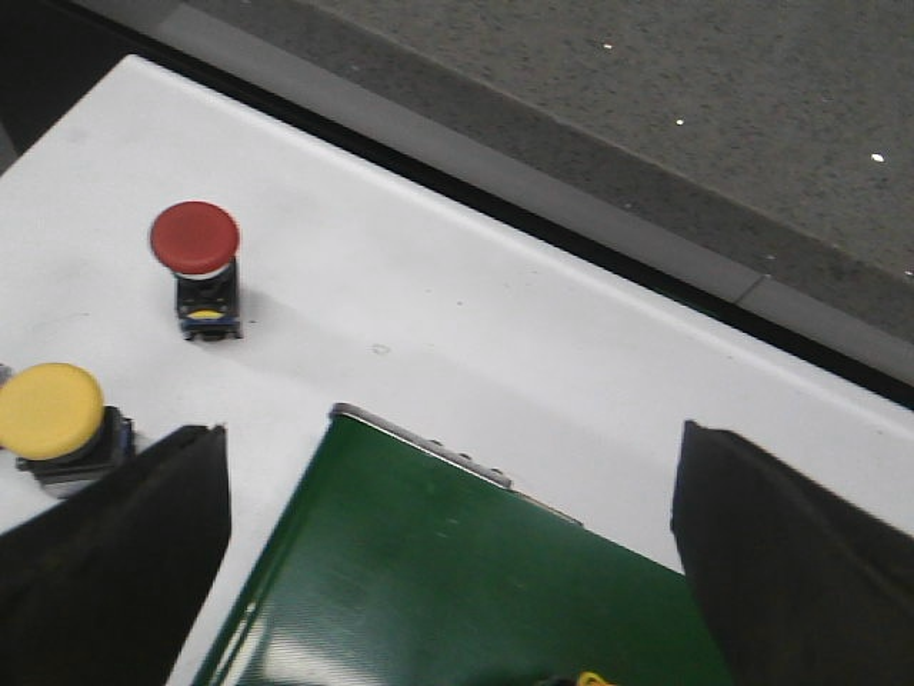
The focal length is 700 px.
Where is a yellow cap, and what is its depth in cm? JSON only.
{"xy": [52, 406], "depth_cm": 26.2}
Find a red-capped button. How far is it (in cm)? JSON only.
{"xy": [194, 236], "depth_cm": 30.8}
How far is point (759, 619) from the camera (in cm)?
8.4
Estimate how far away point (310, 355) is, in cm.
37.0
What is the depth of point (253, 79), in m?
0.442
